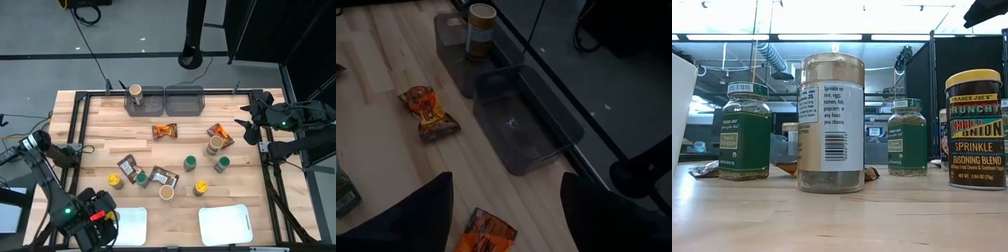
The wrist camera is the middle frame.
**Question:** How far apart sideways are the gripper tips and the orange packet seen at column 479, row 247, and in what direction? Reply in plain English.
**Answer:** Best guess: 22 mm to the left.

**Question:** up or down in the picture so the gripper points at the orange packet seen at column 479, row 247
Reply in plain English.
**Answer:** Move down in the image.

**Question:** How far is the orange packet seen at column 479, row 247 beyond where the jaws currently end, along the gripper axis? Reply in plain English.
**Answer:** Looks like 191 mm.

